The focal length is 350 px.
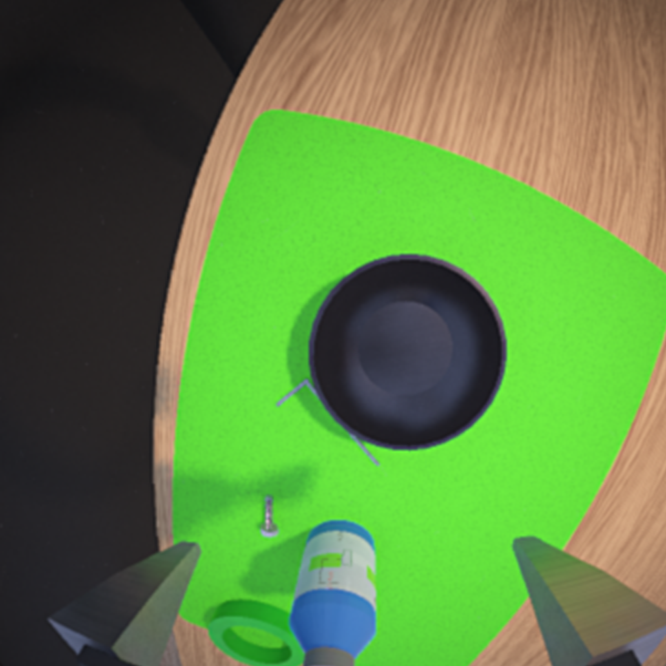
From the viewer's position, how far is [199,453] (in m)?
0.243

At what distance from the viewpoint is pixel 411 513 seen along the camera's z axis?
0.756ft

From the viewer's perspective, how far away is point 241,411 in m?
0.235

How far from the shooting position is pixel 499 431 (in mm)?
217

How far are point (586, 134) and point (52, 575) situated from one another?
990 mm

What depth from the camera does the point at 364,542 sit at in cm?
21.7

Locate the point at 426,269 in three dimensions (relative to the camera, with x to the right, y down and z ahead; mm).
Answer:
(51, -37, 189)

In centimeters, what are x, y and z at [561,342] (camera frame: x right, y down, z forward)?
(15.8, 0.1, 20.5)

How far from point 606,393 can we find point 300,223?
25.6 cm

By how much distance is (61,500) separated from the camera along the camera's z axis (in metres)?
0.469

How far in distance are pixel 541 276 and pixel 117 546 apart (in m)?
1.020

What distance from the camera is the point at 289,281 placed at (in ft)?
0.728

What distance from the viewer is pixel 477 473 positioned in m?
0.222

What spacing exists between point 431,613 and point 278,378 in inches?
10.49

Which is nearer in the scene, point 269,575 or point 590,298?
point 590,298

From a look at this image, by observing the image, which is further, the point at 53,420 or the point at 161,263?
the point at 161,263

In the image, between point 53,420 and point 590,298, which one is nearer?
point 590,298
